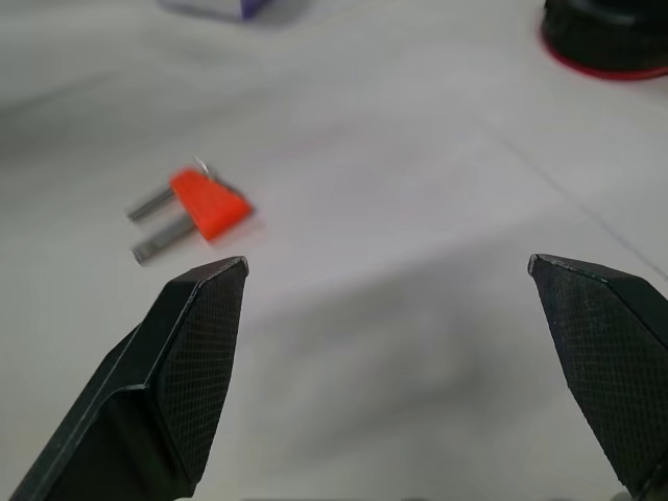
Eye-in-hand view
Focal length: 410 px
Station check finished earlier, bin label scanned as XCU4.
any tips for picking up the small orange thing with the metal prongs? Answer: Close the jaws gently across the orange body and keep off the metal prongs.
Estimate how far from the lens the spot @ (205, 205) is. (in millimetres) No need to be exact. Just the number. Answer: 231
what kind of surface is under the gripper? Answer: a plain whitish, flat surface
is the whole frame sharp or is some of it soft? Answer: The gripper fingers are fairly sharp, but the background is blurry.
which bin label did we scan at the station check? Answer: XCU4
